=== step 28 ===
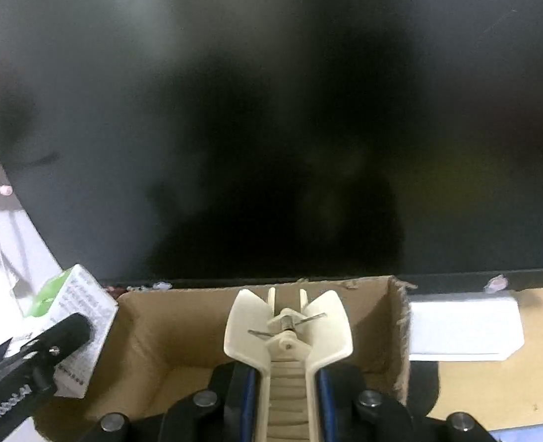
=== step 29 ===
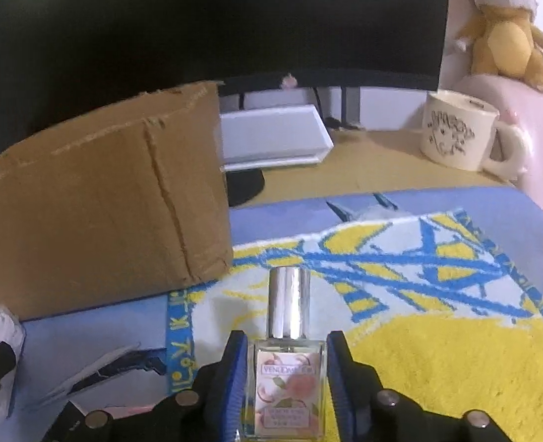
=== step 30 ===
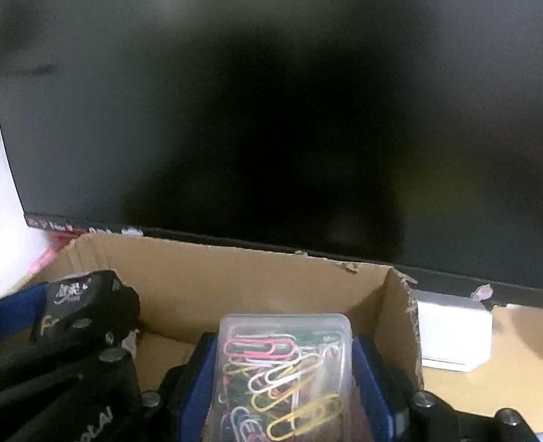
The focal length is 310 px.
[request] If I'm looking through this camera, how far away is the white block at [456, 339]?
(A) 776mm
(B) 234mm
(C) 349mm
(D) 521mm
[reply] B
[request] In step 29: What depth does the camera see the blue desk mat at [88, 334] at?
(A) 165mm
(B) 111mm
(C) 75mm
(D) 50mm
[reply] A
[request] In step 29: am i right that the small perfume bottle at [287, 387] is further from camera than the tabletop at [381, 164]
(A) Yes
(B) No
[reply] B
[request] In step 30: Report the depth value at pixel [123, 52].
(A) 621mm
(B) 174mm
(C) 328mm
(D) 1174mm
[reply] B
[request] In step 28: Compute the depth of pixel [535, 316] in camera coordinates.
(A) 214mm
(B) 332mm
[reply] A
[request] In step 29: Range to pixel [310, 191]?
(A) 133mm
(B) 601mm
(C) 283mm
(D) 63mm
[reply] C
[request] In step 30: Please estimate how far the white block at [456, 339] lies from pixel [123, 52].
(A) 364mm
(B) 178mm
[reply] A
